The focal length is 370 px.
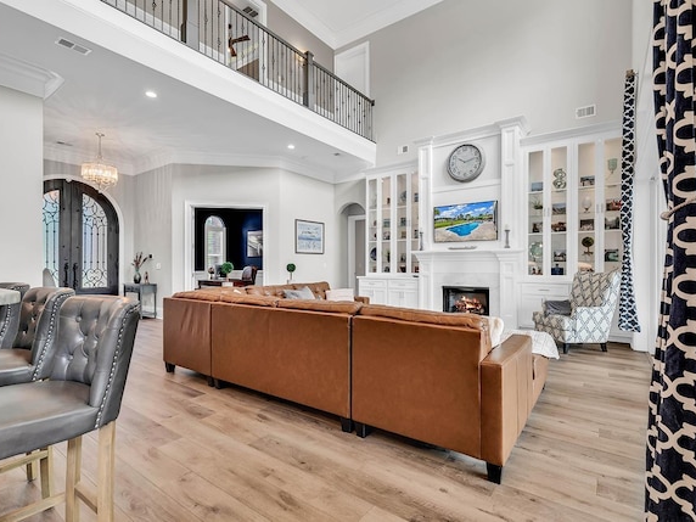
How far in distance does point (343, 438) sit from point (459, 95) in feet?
20.9

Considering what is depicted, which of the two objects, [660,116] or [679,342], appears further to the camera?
[660,116]

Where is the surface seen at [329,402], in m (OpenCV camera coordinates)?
(-0.13, 0.97, 2.53)

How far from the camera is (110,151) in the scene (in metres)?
7.41

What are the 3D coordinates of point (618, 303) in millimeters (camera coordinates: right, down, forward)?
(3472, 546, 4640)

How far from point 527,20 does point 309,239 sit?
221 inches

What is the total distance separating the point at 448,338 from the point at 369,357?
1.79 feet

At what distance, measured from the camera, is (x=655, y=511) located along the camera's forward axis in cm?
114

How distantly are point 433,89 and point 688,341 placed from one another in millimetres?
6983

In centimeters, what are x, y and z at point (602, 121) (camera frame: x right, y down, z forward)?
(370, -203, 526)

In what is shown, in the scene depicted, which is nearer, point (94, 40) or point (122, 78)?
point (94, 40)

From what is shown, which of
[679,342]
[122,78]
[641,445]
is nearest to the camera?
[679,342]

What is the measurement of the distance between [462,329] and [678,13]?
4.87 ft

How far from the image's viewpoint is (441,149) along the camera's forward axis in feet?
20.8

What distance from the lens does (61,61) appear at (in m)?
4.00

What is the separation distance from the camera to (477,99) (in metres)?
6.51

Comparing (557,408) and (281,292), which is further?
(281,292)

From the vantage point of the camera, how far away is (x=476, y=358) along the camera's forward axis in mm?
1931

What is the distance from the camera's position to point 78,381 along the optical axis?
1529 mm

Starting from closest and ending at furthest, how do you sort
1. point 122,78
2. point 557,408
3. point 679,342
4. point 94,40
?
point 679,342
point 557,408
point 94,40
point 122,78

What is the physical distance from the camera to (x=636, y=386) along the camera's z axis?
10.8ft

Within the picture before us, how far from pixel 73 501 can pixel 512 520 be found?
1.89 m

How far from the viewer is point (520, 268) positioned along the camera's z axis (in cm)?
562
